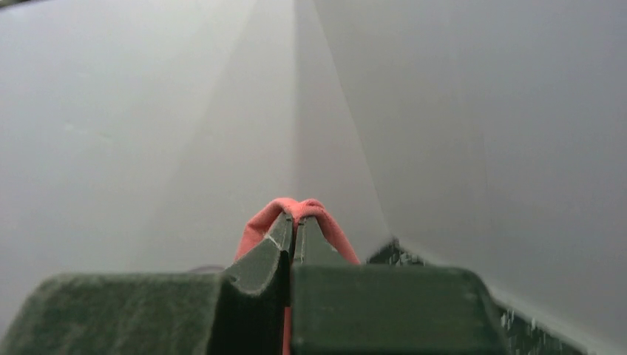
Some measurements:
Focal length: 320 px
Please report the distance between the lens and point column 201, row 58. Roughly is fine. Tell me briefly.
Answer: Roughly 76 cm.
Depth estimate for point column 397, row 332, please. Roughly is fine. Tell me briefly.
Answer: Its depth is about 3 cm.
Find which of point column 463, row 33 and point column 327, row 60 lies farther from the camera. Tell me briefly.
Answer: Point column 327, row 60 is farther.
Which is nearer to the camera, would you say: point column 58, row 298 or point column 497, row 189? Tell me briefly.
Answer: It's point column 58, row 298.
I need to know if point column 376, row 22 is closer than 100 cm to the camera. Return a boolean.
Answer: true
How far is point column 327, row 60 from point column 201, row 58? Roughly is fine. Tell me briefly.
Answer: Somewhere around 35 cm.
